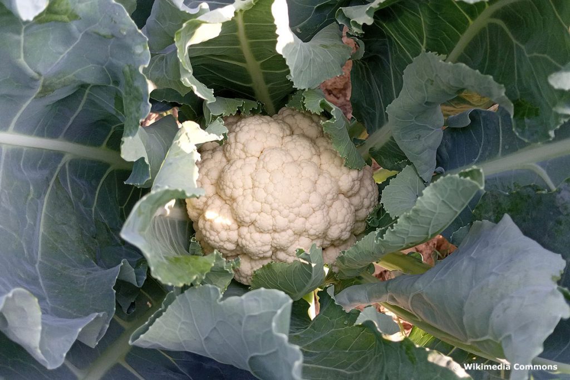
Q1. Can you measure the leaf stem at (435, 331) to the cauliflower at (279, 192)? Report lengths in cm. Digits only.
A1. 18.2

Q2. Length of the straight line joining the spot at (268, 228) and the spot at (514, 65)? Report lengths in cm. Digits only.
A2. 24.5

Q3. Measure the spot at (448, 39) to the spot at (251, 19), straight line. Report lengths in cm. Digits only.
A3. 16.8

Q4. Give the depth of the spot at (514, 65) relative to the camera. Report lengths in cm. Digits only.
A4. 65.2

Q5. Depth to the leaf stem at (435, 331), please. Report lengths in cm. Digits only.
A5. 70.5

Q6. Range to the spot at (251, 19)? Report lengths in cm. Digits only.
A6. 65.7

